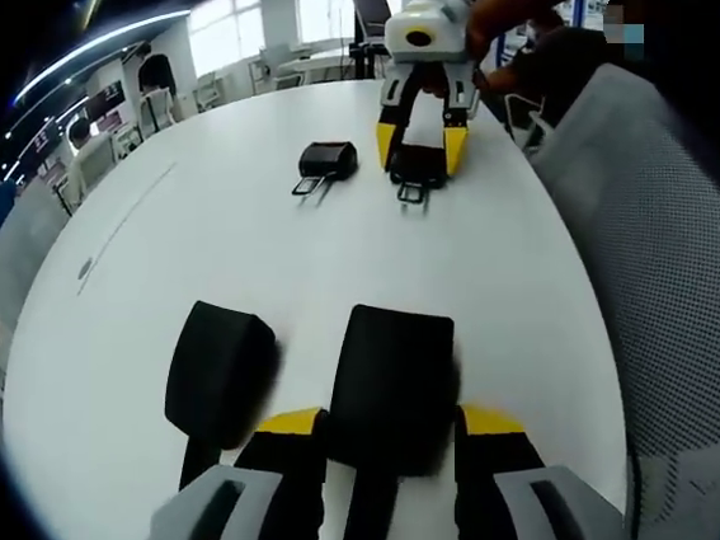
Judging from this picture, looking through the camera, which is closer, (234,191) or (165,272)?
(165,272)

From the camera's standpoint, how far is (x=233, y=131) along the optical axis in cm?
42.4

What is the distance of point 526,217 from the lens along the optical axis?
0.20 m

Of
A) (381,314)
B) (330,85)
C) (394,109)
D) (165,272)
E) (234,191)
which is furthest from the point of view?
(330,85)

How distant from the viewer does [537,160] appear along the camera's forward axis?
0.868 feet

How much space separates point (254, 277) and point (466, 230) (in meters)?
0.16

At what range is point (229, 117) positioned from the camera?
52.0cm

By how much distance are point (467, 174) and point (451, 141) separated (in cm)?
4.2

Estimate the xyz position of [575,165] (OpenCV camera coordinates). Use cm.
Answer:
(22.1, -11.3, 19.9)

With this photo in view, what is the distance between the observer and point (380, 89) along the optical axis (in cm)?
50.2

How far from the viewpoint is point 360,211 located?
217 mm

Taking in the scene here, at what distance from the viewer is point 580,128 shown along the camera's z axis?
0.610 ft

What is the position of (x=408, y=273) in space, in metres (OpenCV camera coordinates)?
(0.031, 0.002, 0.172)

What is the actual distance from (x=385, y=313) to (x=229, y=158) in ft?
1.13

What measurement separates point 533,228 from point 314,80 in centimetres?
240.6

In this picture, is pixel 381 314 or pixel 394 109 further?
pixel 394 109

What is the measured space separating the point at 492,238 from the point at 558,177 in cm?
15.0

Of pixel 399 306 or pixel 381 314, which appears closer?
pixel 381 314

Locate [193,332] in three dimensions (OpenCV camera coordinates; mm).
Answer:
(-92, 33, 125)

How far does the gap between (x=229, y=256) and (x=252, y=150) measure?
212 millimetres

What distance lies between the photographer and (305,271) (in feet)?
0.60

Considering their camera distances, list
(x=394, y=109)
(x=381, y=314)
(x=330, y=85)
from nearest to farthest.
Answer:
(x=381, y=314)
(x=394, y=109)
(x=330, y=85)

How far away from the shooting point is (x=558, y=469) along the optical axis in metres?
0.04
